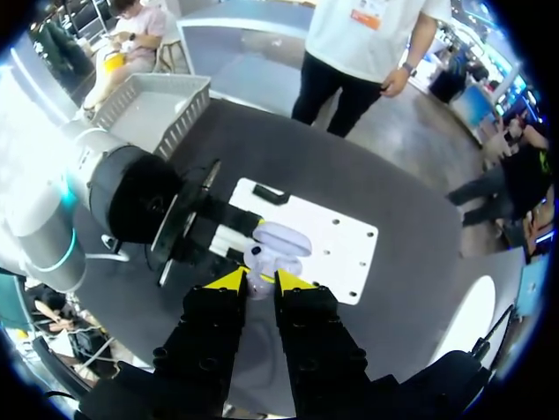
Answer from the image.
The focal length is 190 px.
Checking: how far is the surface at (233, 45) from the surface at (376, 263) (cm)? A rough figure will do. Answer: 202 cm
Depth to the surface at (209, 54), please. (Unit: cm) A rough figure will do. Answer: 108 cm
How far is the surface at (314, 131) from where the picture was taken (cm)? A rough figure will do. Answer: 40 cm
